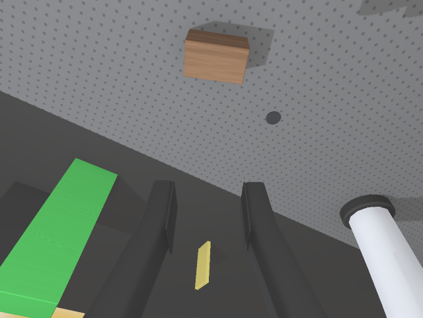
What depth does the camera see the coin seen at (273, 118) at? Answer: About 13.8 inches.
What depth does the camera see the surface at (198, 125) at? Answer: About 14.5 inches.
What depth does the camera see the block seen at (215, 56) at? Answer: About 10.2 inches.
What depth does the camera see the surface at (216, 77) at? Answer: About 10.8 inches.
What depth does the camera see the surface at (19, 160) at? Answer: About 66.9 inches.
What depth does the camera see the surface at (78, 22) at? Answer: About 11.1 inches.
